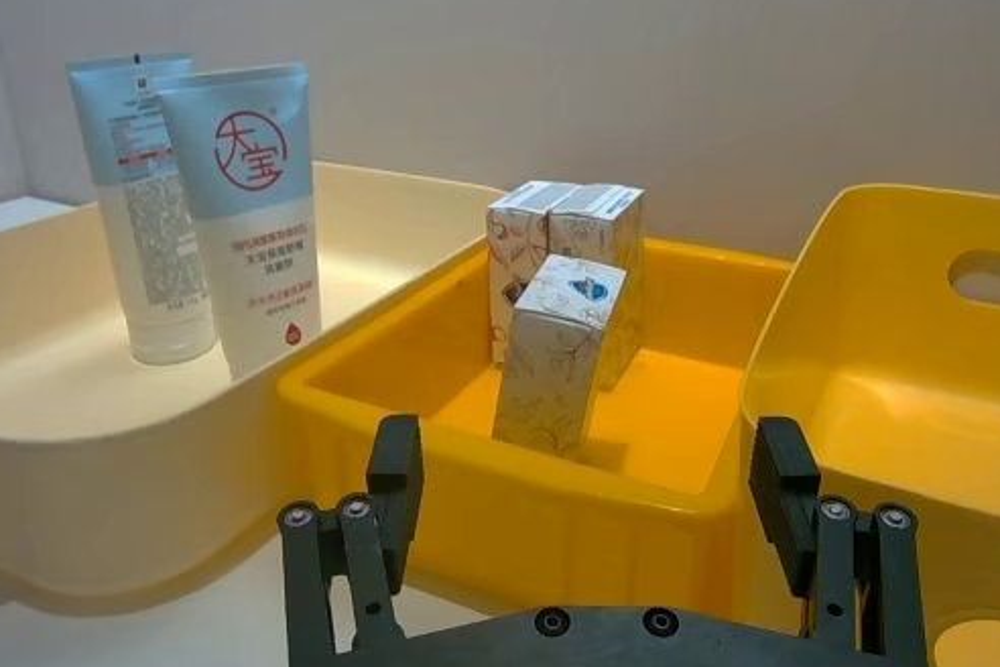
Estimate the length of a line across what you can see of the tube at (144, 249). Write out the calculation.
Physical size ≈ 17.3 cm
Endpoints: (129, 58), (154, 362)
Size in pixels = √((154 − 129)² + (362 − 58)²) = 305 px
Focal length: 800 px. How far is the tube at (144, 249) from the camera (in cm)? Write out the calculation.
Distance from the camera = focal length × physical size / size in pixels = 800 × 17.3 / 305 = 45.4 cm
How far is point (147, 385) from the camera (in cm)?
45.1
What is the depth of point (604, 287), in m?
0.328
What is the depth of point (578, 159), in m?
0.514
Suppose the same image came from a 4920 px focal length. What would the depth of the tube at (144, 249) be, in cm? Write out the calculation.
Distance from the camera = focal length × physical size / size in pixels = 4920 × 17.3 / 305 = 279.1 cm
